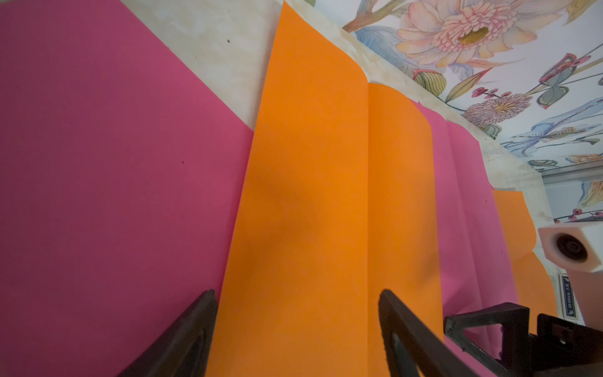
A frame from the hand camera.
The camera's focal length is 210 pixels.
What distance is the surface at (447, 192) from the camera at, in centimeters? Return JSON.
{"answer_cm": 24.2}
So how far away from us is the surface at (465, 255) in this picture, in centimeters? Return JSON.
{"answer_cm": 23.5}
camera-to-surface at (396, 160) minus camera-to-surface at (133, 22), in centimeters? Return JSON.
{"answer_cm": 8.9}
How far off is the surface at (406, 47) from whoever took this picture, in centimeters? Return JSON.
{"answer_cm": 22.4}
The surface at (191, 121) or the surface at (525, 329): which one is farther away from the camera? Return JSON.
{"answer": "surface at (525, 329)"}
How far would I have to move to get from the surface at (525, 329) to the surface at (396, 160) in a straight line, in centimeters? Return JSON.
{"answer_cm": 17.9}
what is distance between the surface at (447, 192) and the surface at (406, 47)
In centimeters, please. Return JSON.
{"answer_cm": 15.6}
